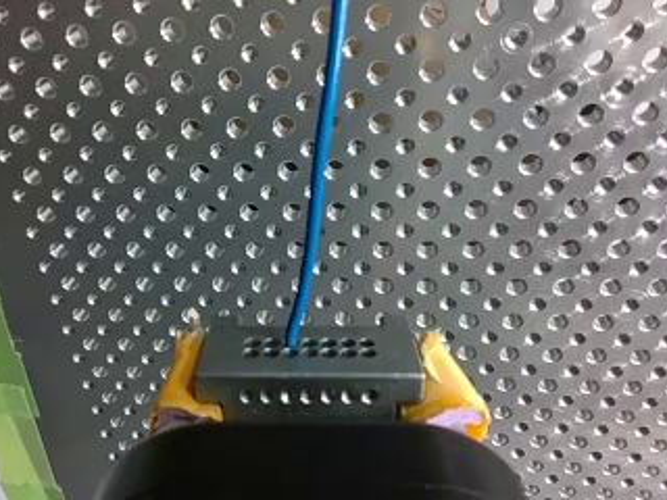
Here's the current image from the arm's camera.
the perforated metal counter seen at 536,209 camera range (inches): 11
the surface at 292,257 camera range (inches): 12
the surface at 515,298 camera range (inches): 12
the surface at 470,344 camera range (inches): 12
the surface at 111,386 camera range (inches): 14
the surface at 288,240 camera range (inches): 11
